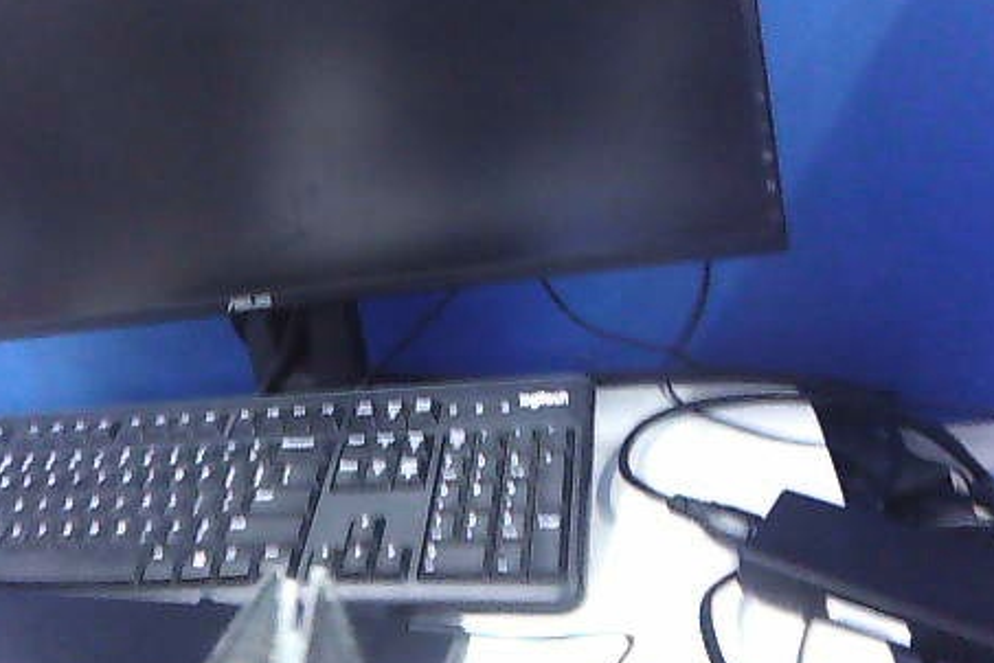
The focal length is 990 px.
Side of the black power adapter @ (902, 576) with respect to the end effector: left or right?
right

What is the projected distance from the fingertips to the black power adapter @ (902, 576) along the approach direction (cm)?
22.6

